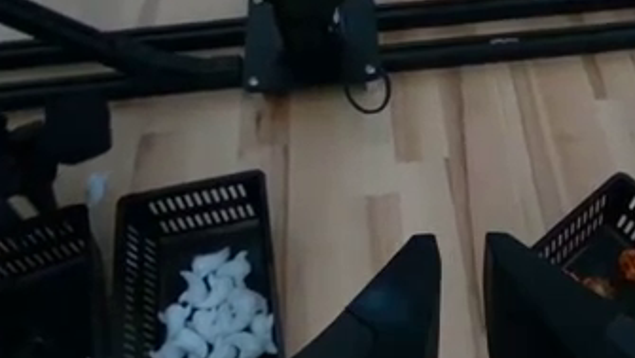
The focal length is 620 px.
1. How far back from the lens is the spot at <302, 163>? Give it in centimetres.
54.4 cm
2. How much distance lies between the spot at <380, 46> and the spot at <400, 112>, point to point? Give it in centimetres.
6.8 cm
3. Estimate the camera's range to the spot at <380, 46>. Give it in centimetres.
57.4 cm
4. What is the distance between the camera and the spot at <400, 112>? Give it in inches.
22.0 in
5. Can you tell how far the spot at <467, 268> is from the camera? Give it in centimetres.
47.3 cm
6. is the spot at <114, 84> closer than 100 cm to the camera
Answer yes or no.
Yes
